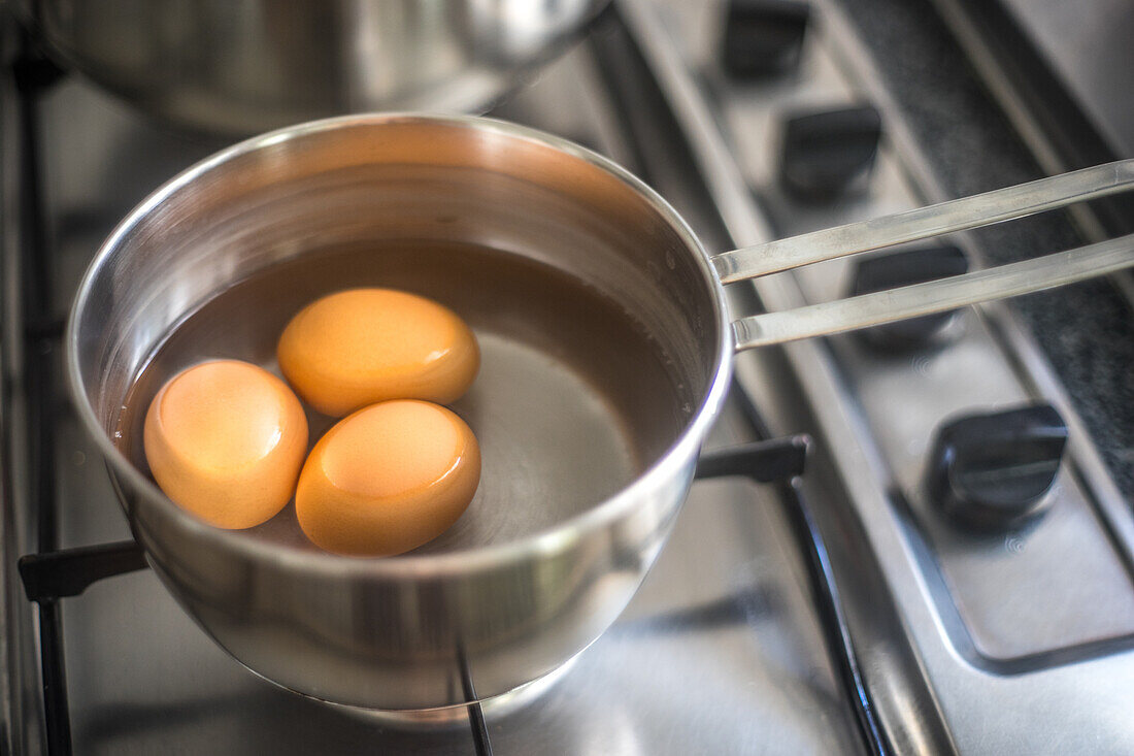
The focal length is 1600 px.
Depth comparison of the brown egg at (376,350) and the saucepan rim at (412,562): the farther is the brown egg.
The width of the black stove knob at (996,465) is 45 mm.
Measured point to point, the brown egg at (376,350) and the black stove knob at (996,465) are 183 mm apart.
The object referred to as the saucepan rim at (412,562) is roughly 152 mm long.
